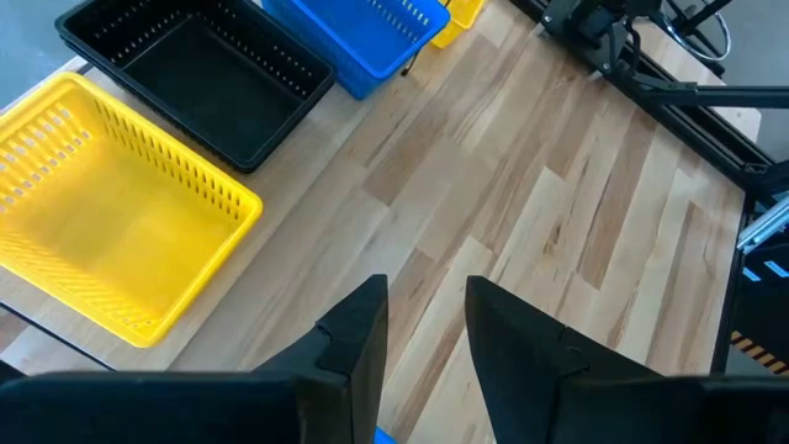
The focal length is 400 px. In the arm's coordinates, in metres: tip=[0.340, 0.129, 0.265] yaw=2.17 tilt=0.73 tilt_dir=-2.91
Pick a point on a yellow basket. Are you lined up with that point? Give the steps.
Yellow basket: at (127, 217)
Going straight down, the gripper lands at: (316, 341)
Error right in the image ≈ -0.169 m
Error up in the image ≈ 0.100 m
Image right, in the arm's axes = (cos(yaw), sin(yaw)) = (cos(2.17), sin(2.17)) = (-0.564, 0.826)
Image up, in the arm's axes = (-sin(yaw), cos(yaw)) = (-0.826, -0.564)
Move = error right × image right + error up × image up = -0.169 × (-0.564, 0.826) + 0.100 × (-0.826, -0.564) = (0.013, -0.196) m
Target = tip + move = (0.340, 0.129) + (0.013, -0.196) = (0.353, -0.067) m
Distance to move = √(0.013² + (-0.196)²) = 0.196 m
Lined up (within 0.02 m)? 0.196 ≥ 0.02, so no
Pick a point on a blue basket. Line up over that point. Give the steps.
Blue basket: at (367, 35)
Going straight down, the gripper lands at: (316, 341)
Error right in the image ≈ 0.031 m
Error up in the image ≈ 0.322 m
Image right, in the arm's axes = (cos(yaw), sin(yaw)) = (cos(2.17), sin(2.17)) = (-0.564, 0.826)
Image up, in the arm's axes = (-sin(yaw), cos(yaw)) = (-0.826, -0.564)
Move = error right × image right + error up × image up = 0.031 × (-0.564, 0.826) + 0.322 × (-0.826, -0.564) = (-0.283, -0.156) m
Target = tip + move = (0.340, 0.129) + (-0.283, -0.156) = (0.057, -0.027) m
Distance to move = √((-0.283)² + (-0.156)²) = 0.323 m
Lined up already (within 0.02 m)? 0.323 ≥ 0.02, so no
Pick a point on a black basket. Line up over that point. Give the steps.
Black basket: at (201, 54)
Going straight down, the gripper lands at: (316, 341)
Error right in the image ≈ -0.131 m
Error up in the image ≈ 0.266 m
Image right, in the arm's axes = (cos(yaw), sin(yaw)) = (cos(2.17), sin(2.17)) = (-0.564, 0.826)
Image up, in the arm's axes = (-sin(yaw), cos(yaw)) = (-0.826, -0.564)
Move = error right × image right + error up × image up = -0.131 × (-0.564, 0.826) + 0.266 × (-0.826, -0.564) = (-0.146, -0.258) m
Target = tip + move = (0.340, 0.129) + (-0.146, -0.258) = (0.194, -0.129) m
Distance to move = √((-0.146)² + (-0.258)²) = 0.296 m
Lined up already (within 0.02 m)? 0.296 ≥ 0.02, so no
